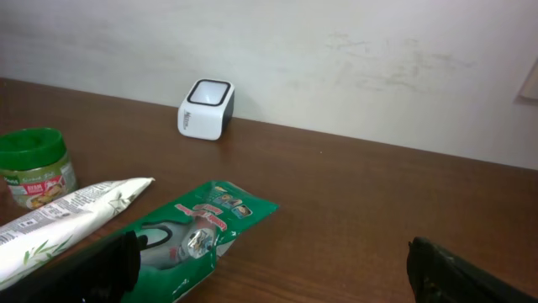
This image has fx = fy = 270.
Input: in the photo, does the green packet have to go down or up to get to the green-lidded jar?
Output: up
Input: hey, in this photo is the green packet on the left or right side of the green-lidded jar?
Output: right
